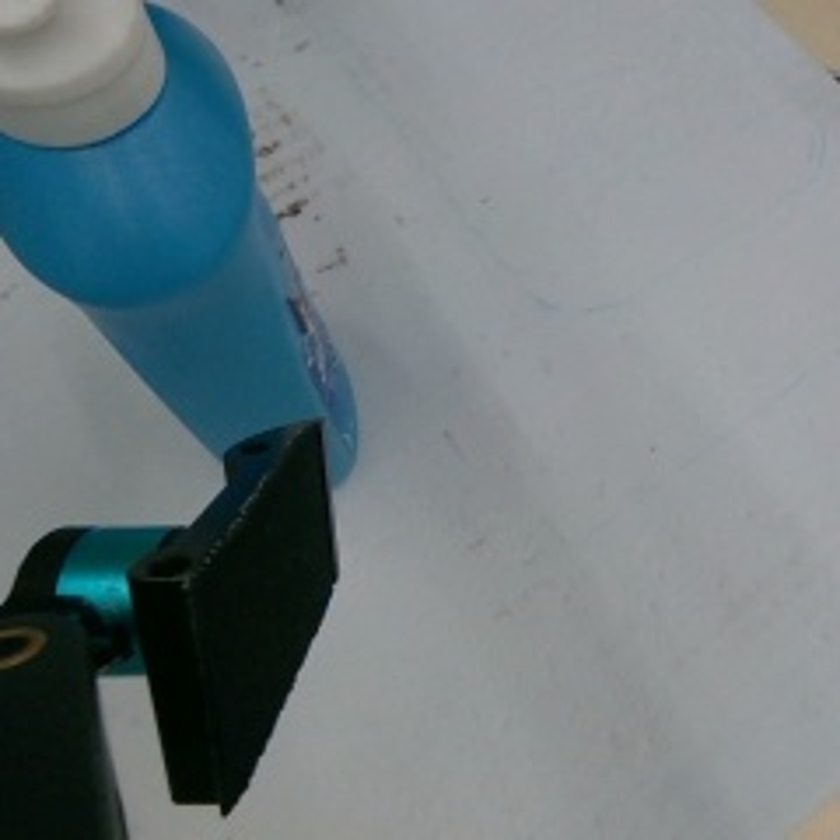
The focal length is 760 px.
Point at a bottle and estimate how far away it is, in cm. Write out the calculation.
Pixel: (113, 159)
Edge pixels: (40, 278), (262, 194)
Span in pixels = √((262 − 40)² + (278 − 194)²) = 237 px
Real span ≈ 4.3 cm
Depth = focal length × real span ÷ span in pixels = 760 × 4.3 ÷ 237 = 13.8 cm
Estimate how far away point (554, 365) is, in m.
0.309
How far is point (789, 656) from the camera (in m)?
0.274
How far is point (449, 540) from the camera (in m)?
0.281
